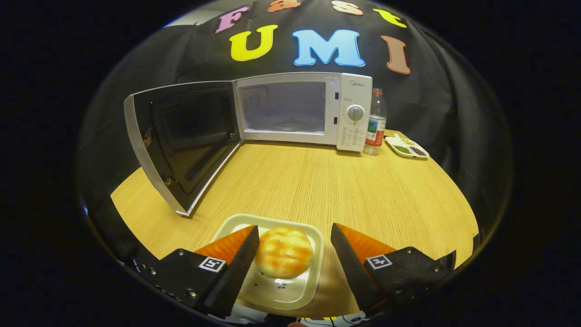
Camera-to-wooden table at (317, 186) range, in mm? 291 mm
Camera-to-divided dish at (407, 147) range, in mm? 418 mm
Camera-to-spot at pixel (322, 272) range, in mm? 140 mm
Camera-to-bun at (283, 252) range, in mm? 126 mm
Camera-to-microwave at (302, 109) range, in mm? 381 mm
Camera-to-spot at pixel (347, 69) range, in mm? 514 mm
depth from camera for the spot at pixel (355, 158)
(Unit: mm) 384 mm
Estimate the camera's range to the spot at pixel (384, 115). (Unit: mm) 330 mm
